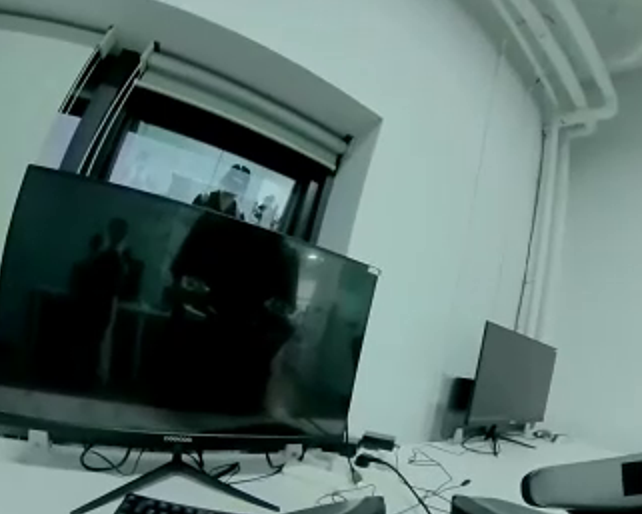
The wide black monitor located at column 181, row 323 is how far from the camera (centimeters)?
Around 47.2 centimeters.

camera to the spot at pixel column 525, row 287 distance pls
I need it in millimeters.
The spot at pixel column 525, row 287 sits about 1420 millimeters away.

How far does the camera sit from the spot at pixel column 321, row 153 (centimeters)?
Maybe 114.4 centimeters.

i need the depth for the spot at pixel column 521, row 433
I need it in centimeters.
It's about 109.4 centimeters away.

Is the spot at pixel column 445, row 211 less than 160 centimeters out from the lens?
Yes

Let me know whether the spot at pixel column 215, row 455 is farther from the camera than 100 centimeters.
No

